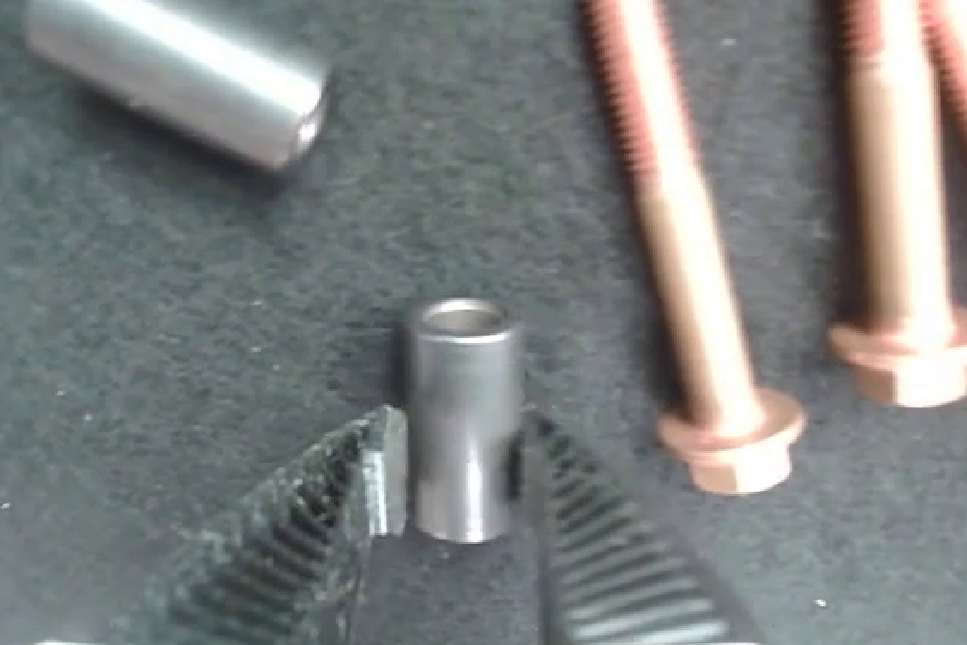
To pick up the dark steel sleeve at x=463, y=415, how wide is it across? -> 1.9 cm.
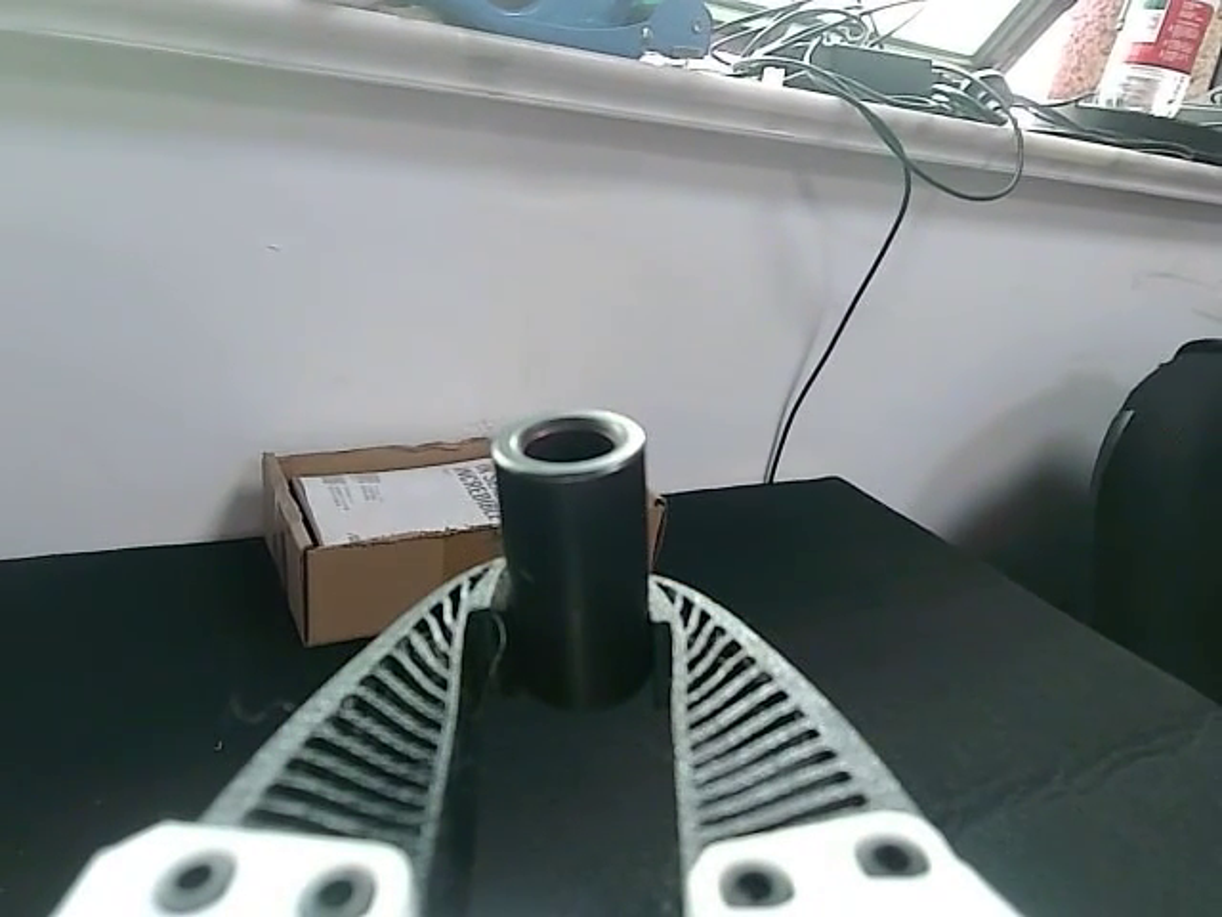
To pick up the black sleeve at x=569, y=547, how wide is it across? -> 2.0 cm.
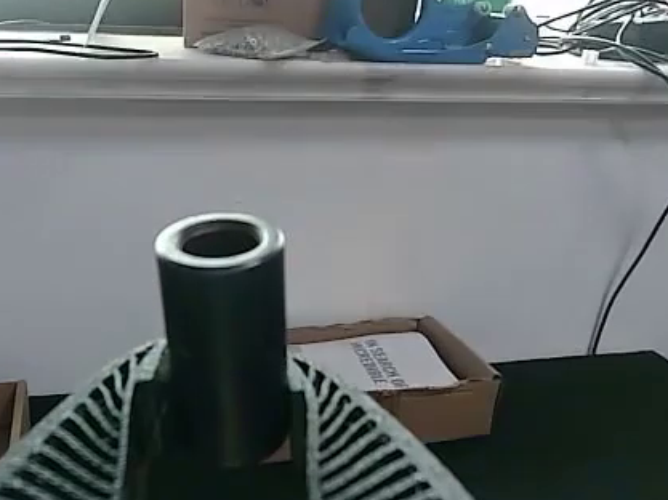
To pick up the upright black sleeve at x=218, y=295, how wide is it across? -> 1.9 cm.
